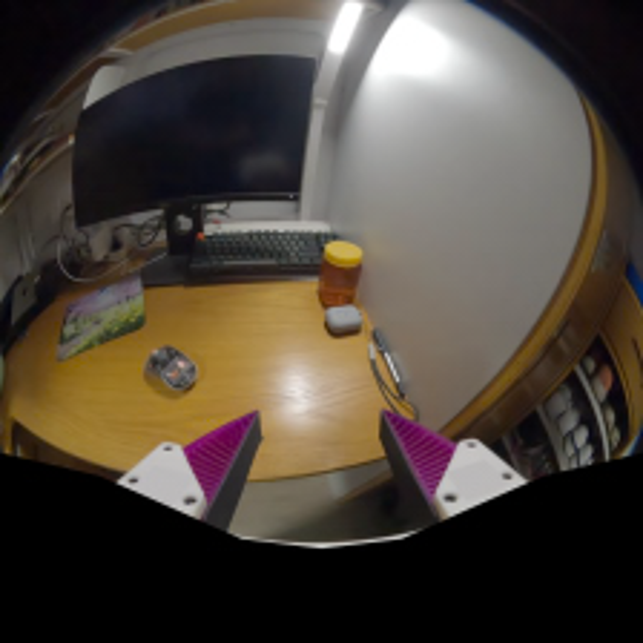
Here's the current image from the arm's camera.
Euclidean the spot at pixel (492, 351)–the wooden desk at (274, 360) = 0.320 m.
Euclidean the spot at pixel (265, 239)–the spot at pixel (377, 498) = 1.112 m.
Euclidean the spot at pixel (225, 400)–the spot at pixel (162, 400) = 0.104 m.
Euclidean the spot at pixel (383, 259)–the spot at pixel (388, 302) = 0.080 m.
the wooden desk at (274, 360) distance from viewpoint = 0.404 m.
